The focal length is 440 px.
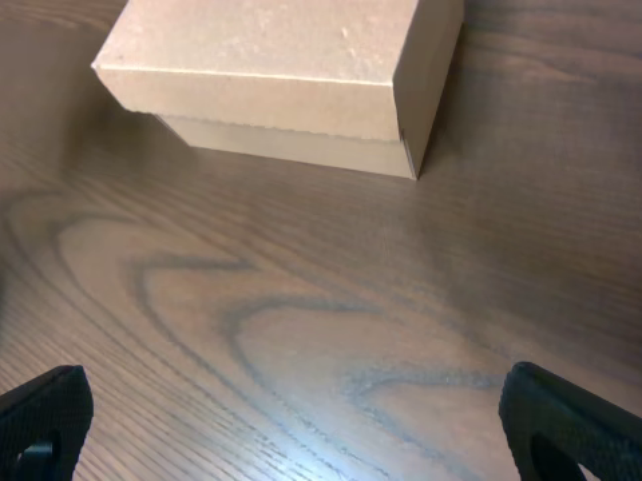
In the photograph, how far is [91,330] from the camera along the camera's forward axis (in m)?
0.329

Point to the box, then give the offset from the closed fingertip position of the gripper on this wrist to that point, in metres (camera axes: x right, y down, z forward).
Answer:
(285, 67), offset (-0.011, -0.120, 0.119)

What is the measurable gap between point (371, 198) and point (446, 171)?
5.0 cm

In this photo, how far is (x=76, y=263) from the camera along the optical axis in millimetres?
356

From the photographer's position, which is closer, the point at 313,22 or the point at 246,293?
the point at 313,22

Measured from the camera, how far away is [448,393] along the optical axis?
24.1 cm

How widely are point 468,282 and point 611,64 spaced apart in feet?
0.531

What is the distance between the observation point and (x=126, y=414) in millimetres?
296

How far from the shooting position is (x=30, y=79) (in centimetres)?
46.9

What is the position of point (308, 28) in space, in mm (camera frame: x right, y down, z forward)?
(-7, -107, 218)

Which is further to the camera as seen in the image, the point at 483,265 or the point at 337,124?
the point at 483,265

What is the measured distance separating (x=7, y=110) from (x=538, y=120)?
1.735 ft

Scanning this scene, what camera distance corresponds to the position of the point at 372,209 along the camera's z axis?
29.0cm

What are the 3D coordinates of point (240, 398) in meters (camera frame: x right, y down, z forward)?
(-0.052, 0.102, 0.275)

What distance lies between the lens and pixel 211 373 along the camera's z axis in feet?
0.940

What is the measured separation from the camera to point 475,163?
280mm

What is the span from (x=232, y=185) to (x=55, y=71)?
0.970ft

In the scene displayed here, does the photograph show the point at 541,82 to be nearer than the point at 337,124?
No
